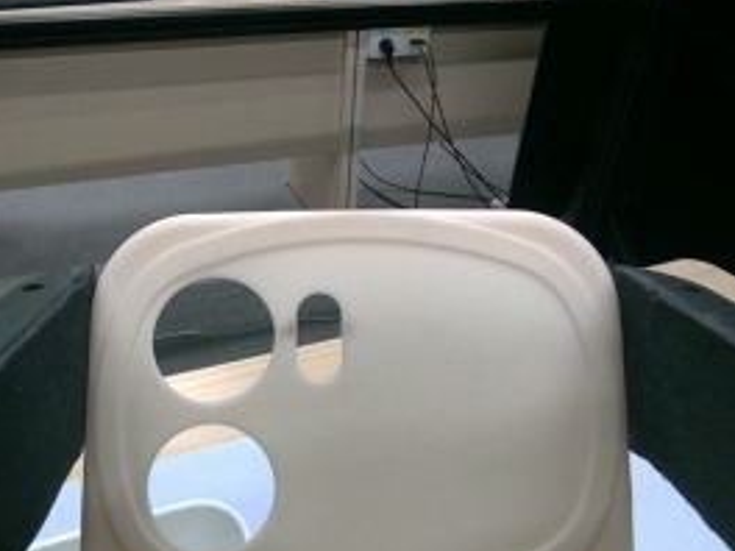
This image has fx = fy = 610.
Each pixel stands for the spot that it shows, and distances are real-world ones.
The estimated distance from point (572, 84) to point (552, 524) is 1.39 metres.
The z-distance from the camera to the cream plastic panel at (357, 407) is 0.09 metres.
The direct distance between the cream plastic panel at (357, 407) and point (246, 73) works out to 1.49 metres.
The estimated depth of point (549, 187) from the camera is 1.51 metres.
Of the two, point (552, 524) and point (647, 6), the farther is point (647, 6).
